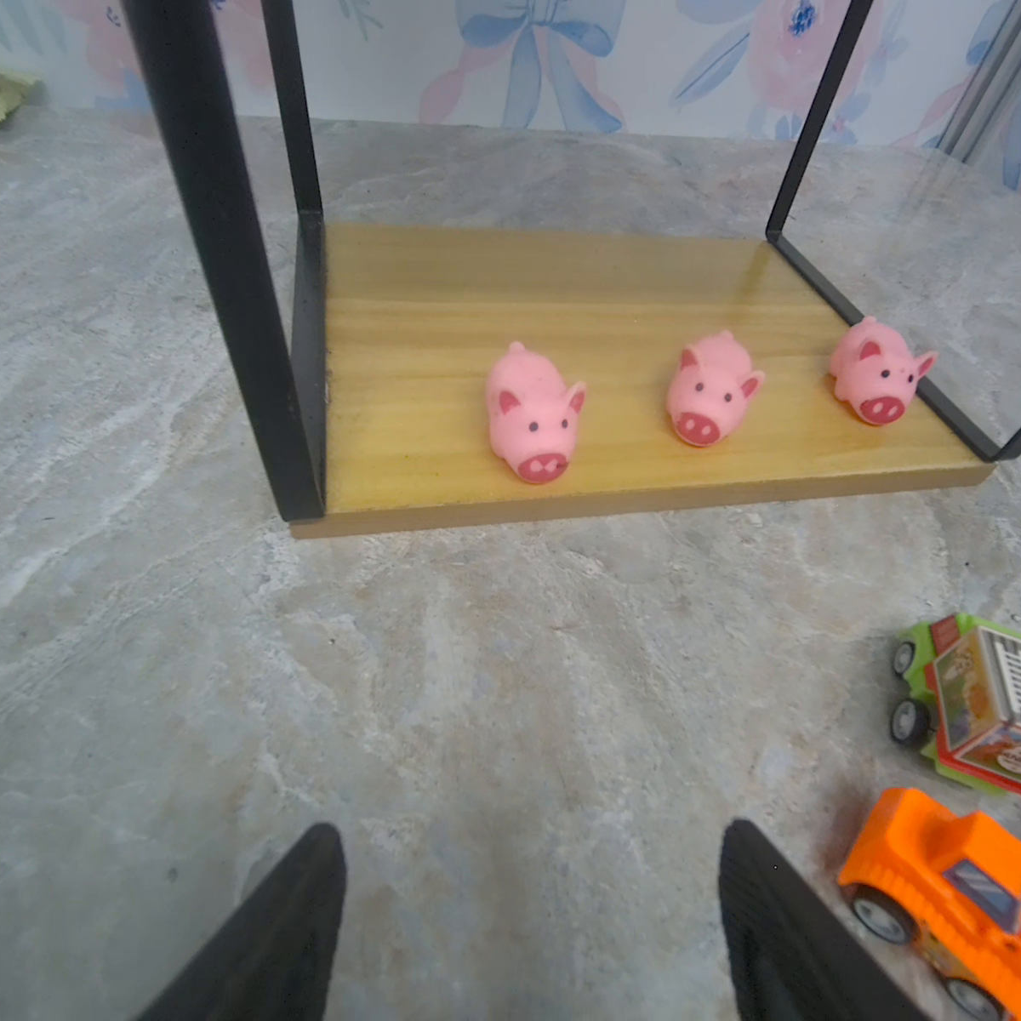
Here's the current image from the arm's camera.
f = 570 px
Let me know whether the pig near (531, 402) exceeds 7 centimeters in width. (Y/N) N.
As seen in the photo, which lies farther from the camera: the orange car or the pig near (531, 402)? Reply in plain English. It would be the pig.
